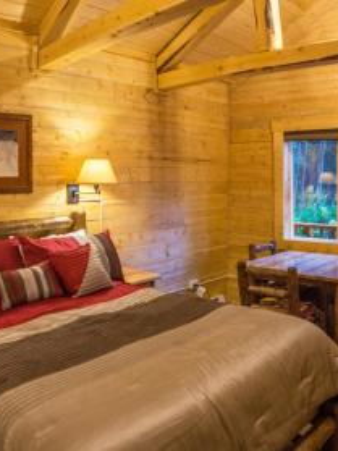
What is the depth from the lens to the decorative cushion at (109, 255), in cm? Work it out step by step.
Edges: (100, 232), (122, 281)
Actual span across the view ≈ 39.0 cm
Span in pixels = √((122 - 100)² + (281 - 232)²) = 54 px
Focal length ≈ 500 px
Distance from the camera = focal length × actual span / span in pixels = 500 × 39.0 / 54 = 361.1 cm
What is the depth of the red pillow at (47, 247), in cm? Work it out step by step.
Edges: (18, 245), (79, 245)
Actual span across the view ≈ 40.1 cm
Span in pixels = 79 - 18 = 61 px
Distance from the camera = focal length × actual span / span in pixels = 500 × 40.1 / 61 = 328.7 cm
